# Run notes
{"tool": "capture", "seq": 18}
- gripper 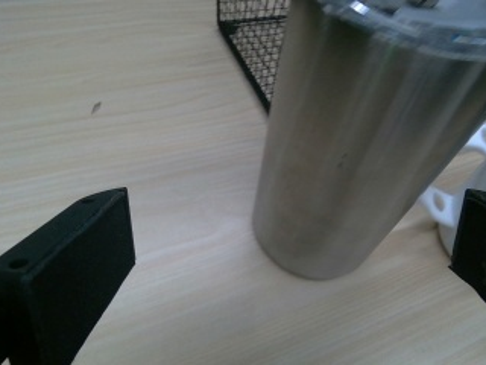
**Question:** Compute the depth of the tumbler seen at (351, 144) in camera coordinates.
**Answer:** The depth is 5.0 inches.

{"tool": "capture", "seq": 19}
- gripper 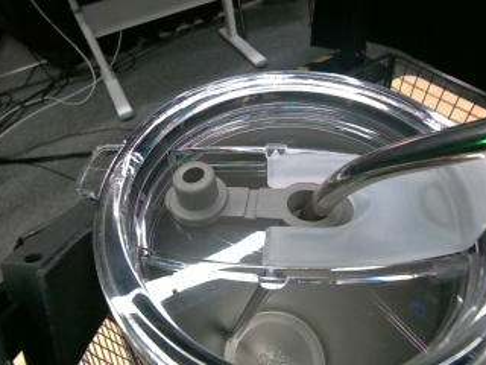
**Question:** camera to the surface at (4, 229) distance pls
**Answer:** 50.5 inches from the camera.

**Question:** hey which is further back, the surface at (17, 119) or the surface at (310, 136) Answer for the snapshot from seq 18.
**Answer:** That's the surface at (17, 119).

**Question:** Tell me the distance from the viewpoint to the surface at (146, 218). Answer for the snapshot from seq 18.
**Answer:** It's about 9.2 inches away.

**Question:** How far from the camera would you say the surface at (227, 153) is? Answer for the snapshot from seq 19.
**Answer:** Looks like 4.4 inches.

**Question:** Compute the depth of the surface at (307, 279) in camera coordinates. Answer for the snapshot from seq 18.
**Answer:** 8.5 inches from the camera.

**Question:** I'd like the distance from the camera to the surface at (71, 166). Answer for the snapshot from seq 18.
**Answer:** Estimated at 10.1 inches.

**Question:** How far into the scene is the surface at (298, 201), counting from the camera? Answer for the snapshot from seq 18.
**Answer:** Roughly 6.5 inches from the viewpoint.

